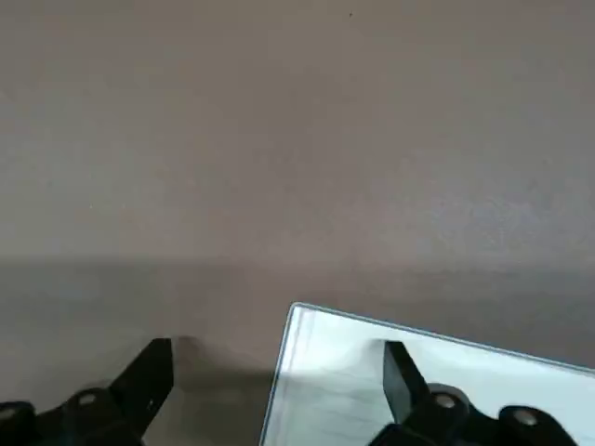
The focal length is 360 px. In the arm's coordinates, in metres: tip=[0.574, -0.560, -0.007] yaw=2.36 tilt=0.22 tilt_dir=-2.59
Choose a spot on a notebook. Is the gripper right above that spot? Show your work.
Notebook: pixel (339, 372)
Where the gripper would land: (280, 345)
Gap right in the picture ~ 0.025 m
Gap up in the picture ~ -0.008 m
Picture right, in the arm's axes = (cos(yaw), sin(yaw)) = (cos(2.36), sin(2.36)) = (-0.710, 0.704)
Picture up, in the arm's axes = (-sin(yaw), cos(yaw)) = (-0.704, -0.710)
Move = gap right * picture right + gap up * picture up = 0.025 * (-0.710, 0.704) + (-0.008) * (-0.704, -0.710) = (-0.012, 0.023) m
Target = tip + move = (0.574, -0.560) + (-0.012, 0.023) = (0.562, -0.537) m
Distance to move = sqrt((-0.012)**2 + 0.023**2) = 0.026 m
Lined up (within 0.02 m)? 0.026 >= 0.02, so no
